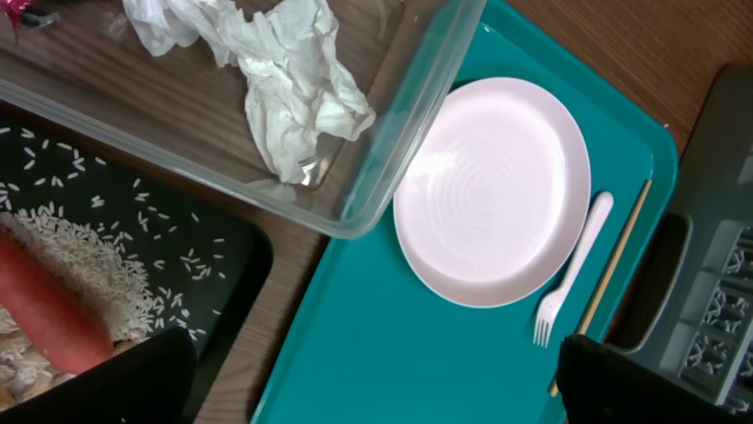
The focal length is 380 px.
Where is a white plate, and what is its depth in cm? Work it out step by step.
Location: (492, 194)
Endpoints: (443, 296), (551, 94)
Size in pixels = √((551 - 443)² + (296 - 94)²) = 229 px
True size ≈ 18.9 cm
Depth = focal length · true size / size in pixels = 380 · 18.9 / 229 = 31.4 cm
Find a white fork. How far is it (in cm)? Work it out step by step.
Location: (553, 300)
Endpoints: (535, 342), (605, 192)
Size in pixels = √((605 - 535)² + (342 - 192)²) = 166 px
True size ≈ 15.8 cm
Depth = focal length · true size / size in pixels = 380 · 15.8 / 166 = 36.2 cm
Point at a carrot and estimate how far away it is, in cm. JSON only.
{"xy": [64, 329], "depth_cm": 22.5}
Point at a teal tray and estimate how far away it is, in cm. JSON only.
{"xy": [395, 357], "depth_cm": 32.8}
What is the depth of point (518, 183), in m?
0.332
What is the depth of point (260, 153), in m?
0.267
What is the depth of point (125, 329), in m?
0.250
